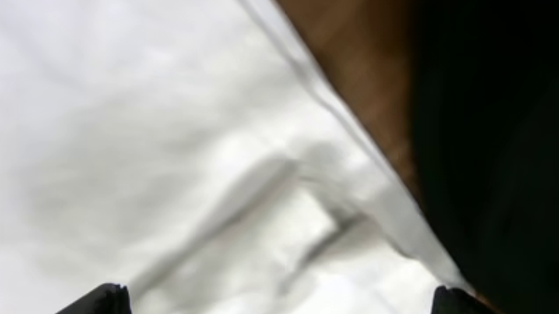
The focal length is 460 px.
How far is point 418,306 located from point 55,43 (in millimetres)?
178

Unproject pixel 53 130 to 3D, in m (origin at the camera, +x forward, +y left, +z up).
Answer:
(0.172, 0.086, 0.010)

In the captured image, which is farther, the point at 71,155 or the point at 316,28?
the point at 71,155

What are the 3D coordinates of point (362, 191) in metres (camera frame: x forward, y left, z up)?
(0.178, -0.033, -0.014)

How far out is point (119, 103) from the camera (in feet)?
0.547

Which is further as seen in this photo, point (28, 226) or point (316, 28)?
point (28, 226)

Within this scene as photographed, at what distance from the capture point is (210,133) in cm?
17.0

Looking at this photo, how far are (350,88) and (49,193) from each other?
12.5 cm

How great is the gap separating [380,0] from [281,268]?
0.365 ft

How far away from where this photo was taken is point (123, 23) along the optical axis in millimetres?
155

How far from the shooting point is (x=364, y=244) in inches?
7.31

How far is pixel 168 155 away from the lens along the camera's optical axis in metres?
0.174

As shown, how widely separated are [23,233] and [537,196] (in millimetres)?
203

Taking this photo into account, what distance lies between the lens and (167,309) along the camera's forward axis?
0.648ft

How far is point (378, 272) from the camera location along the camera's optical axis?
19.0 centimetres

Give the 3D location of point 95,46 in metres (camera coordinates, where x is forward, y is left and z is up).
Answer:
(0.159, 0.065, 0.039)

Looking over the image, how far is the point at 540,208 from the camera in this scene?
16.6 centimetres

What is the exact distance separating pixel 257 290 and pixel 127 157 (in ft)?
0.252

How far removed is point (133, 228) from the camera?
0.612ft

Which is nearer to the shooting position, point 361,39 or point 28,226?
point 361,39
